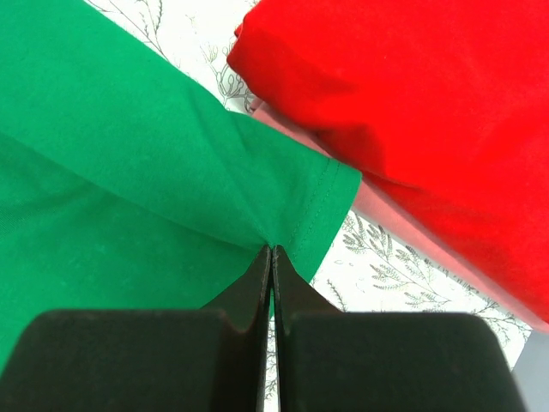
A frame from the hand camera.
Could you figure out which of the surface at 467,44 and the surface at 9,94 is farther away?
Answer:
the surface at 467,44
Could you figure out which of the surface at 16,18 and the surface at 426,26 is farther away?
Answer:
the surface at 426,26
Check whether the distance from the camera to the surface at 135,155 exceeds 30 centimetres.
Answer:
nope
